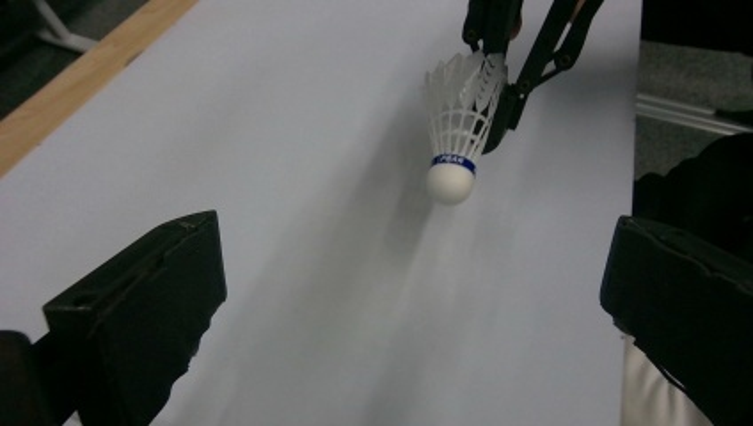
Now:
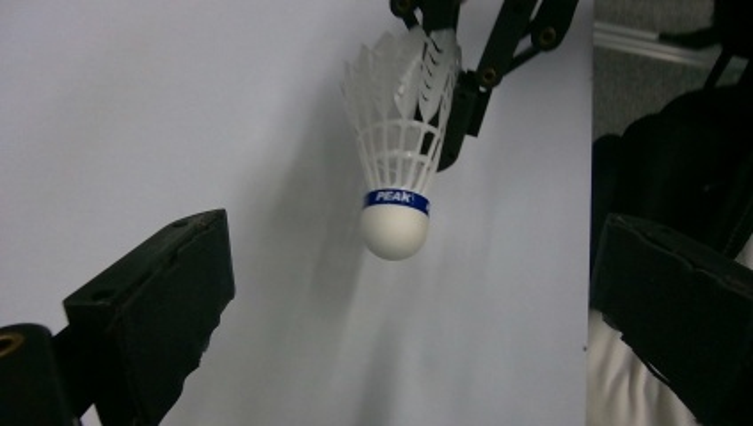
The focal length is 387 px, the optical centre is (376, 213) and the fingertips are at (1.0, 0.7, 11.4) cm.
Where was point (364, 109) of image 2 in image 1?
[437, 103]
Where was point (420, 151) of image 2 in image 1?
[473, 131]
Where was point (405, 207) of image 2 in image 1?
[460, 166]
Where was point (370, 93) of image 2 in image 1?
[442, 93]
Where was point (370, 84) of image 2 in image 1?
[443, 87]
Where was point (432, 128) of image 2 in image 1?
[482, 117]
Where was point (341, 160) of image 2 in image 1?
[411, 155]
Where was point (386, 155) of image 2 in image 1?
[449, 133]
